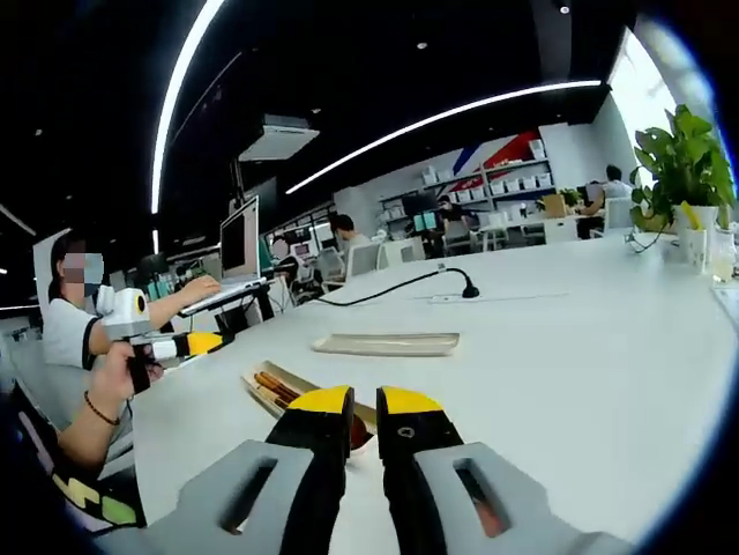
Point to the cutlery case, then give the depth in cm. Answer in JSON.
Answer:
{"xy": [289, 391], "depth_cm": 25.8}

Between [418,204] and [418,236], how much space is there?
1.973ft

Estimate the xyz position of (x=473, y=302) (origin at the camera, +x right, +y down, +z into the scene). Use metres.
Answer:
(0.204, 0.047, 0.428)

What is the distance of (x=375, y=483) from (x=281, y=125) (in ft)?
10.815

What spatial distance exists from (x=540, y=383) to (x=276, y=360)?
1.261ft

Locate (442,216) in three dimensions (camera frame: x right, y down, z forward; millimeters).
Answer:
(1494, -1186, 4493)

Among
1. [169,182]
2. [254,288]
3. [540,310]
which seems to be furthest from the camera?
[169,182]

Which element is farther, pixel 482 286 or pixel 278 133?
pixel 278 133

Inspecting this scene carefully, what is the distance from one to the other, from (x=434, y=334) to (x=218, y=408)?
31.9 cm

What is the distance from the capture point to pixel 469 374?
0.226 m

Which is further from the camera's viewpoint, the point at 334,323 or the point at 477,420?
the point at 334,323

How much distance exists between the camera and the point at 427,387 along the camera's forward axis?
22.6 cm

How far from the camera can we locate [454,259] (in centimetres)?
97.1

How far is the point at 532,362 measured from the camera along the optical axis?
201mm

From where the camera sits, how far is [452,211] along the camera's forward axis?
4457mm

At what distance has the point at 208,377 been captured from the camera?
337mm

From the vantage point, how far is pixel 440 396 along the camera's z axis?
20.6cm

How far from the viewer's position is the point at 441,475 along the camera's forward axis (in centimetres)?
4.4
